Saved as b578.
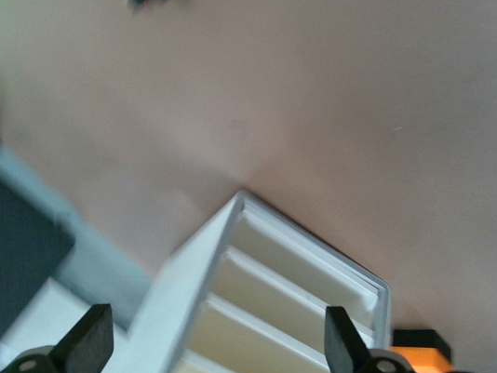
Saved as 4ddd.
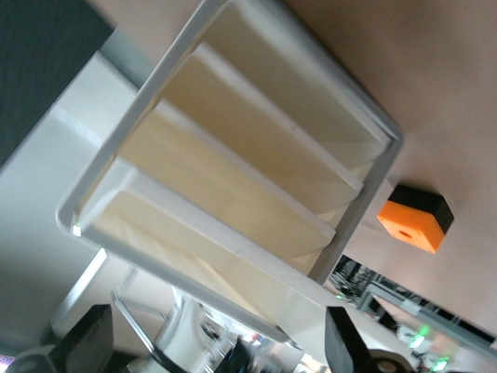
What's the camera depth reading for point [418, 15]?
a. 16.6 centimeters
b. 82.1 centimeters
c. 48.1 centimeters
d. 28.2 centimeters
d. 28.2 centimeters
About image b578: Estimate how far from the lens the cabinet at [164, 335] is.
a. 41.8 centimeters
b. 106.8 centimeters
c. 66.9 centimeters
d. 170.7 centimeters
a. 41.8 centimeters
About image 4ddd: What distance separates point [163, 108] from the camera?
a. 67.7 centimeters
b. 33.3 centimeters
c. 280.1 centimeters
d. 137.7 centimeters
b. 33.3 centimeters
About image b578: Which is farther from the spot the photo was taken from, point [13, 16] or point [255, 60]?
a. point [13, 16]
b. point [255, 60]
a. point [13, 16]
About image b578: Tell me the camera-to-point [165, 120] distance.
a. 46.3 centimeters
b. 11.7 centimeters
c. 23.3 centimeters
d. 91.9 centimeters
a. 46.3 centimeters
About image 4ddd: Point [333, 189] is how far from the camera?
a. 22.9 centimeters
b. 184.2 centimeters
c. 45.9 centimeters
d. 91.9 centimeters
c. 45.9 centimeters
